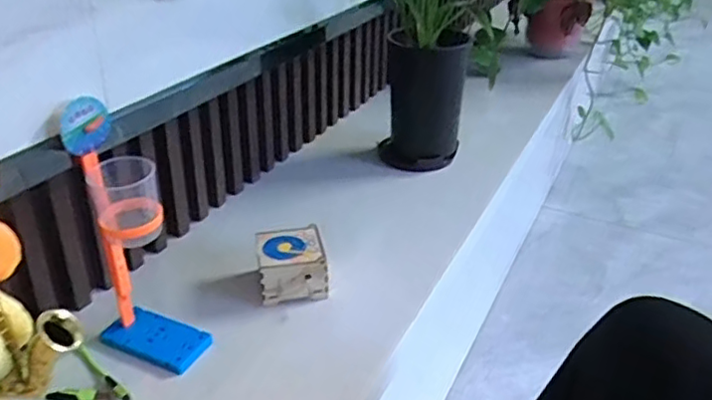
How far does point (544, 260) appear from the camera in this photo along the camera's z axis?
1270mm

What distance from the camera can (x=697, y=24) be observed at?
2466 millimetres

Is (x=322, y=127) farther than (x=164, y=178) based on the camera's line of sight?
Yes

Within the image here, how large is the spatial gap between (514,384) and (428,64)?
0.522 meters

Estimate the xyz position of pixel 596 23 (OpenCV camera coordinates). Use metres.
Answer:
(0.638, -0.469, 1.694)

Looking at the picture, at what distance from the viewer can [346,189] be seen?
106.3cm

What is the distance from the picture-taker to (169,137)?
0.741 m

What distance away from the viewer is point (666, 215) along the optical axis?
1.474m

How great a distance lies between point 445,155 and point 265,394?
20.59 inches

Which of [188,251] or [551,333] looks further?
[551,333]

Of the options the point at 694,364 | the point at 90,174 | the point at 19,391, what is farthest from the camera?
the point at 90,174

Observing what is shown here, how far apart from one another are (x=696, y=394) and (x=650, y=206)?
1.186 meters

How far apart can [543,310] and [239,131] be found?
0.641 metres

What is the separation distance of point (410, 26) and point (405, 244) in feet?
1.308

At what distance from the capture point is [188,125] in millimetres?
770

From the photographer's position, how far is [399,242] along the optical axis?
113.7 centimetres

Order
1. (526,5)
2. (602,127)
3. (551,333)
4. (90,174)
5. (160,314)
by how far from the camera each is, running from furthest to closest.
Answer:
(602,127)
(526,5)
(551,333)
(160,314)
(90,174)

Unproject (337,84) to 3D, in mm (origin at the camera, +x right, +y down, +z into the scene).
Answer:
(-33, -206, 1133)

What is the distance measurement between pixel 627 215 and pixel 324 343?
1.054 meters

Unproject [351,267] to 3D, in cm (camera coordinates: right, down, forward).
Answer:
(-0.8, 11.8, 112.0)

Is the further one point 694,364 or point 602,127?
point 602,127

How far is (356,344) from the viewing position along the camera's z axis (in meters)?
0.665

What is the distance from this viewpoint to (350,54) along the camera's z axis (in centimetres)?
113.2
